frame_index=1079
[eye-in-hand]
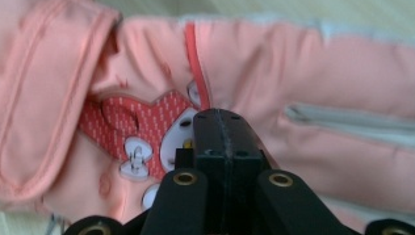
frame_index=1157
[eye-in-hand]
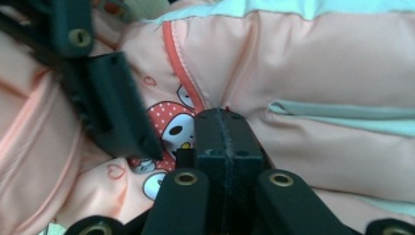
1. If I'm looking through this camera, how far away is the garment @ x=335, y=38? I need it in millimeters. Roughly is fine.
103
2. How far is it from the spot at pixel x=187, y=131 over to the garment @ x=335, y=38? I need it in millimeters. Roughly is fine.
62
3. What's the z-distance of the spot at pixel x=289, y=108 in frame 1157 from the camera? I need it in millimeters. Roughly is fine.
99
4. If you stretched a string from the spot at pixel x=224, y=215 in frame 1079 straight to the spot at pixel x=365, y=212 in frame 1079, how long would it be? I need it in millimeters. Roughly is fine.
78
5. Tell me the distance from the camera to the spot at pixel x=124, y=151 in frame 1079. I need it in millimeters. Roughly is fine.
119
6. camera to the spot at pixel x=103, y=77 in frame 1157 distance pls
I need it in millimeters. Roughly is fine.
89
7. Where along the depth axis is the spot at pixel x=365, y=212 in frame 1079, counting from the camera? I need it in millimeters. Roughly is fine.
125
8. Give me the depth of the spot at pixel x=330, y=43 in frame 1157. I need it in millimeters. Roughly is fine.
103
